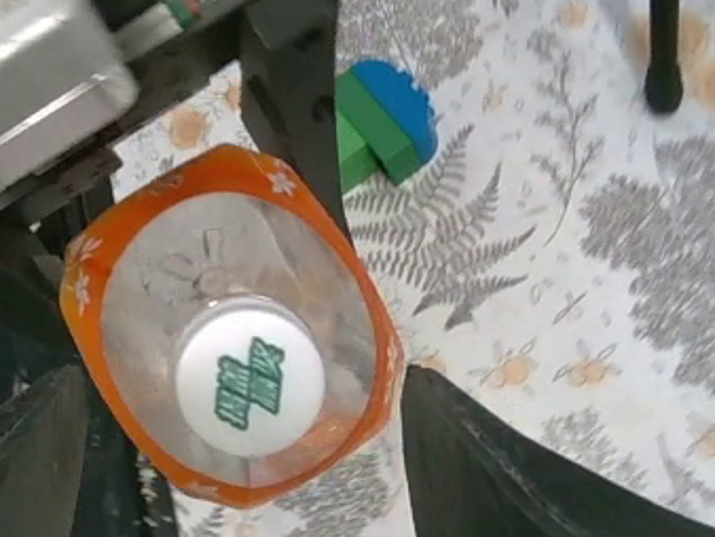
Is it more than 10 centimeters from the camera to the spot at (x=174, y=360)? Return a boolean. true
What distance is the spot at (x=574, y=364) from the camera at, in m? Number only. 0.423
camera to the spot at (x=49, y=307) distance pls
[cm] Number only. 22.4
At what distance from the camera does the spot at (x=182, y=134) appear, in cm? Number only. 53.5
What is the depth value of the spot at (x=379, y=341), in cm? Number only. 21.9
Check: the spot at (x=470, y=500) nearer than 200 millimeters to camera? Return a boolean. true
